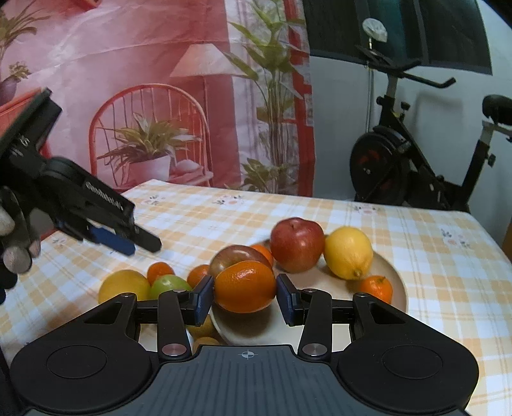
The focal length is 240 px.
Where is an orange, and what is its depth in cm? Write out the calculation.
Position in the image: (246, 286)
Endpoints: (245, 260), (245, 313)
Apparent span = 313 - 260 = 53 px
Physical span: about 3.0 cm
Depth = focal length * physical span / apparent span = 240 * 3.0 / 53 = 13.6 cm
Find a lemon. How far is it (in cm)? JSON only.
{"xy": [347, 250], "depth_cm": 22.6}
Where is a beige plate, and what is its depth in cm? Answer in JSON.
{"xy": [264, 327], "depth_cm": 20.6}
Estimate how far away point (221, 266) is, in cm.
20.6
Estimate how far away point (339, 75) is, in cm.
121.3
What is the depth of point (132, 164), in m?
0.69
